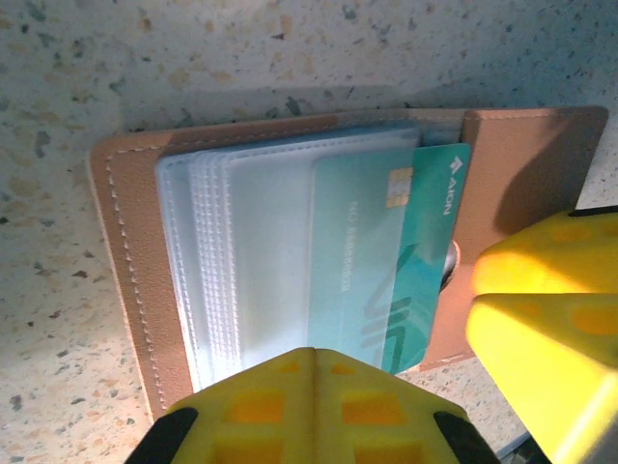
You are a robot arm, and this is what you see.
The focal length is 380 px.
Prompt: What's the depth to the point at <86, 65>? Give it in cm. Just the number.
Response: 7.0

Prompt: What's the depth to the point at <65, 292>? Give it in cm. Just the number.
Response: 8.4

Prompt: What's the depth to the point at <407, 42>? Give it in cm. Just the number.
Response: 10.4

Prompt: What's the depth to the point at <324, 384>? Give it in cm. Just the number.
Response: 7.1

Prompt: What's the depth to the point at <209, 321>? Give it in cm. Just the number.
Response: 9.4

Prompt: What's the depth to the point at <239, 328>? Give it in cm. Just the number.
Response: 9.7

